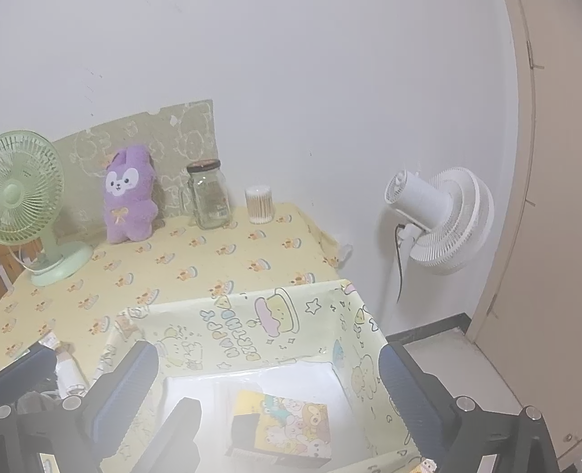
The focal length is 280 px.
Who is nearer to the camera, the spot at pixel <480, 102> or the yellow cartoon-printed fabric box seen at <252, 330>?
the yellow cartoon-printed fabric box seen at <252, 330>

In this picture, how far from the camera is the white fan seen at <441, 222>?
0.617 m

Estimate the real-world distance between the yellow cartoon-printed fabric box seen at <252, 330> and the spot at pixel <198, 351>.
0.053 m

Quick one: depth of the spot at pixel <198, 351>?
0.221 m

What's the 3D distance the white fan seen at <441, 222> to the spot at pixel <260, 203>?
0.438 m

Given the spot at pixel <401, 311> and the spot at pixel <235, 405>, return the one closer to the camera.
the spot at pixel <235, 405>

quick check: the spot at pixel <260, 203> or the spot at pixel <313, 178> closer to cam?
the spot at pixel <260, 203>

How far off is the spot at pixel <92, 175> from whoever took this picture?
0.579 m

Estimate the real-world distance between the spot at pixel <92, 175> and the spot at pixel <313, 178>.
0.588 m

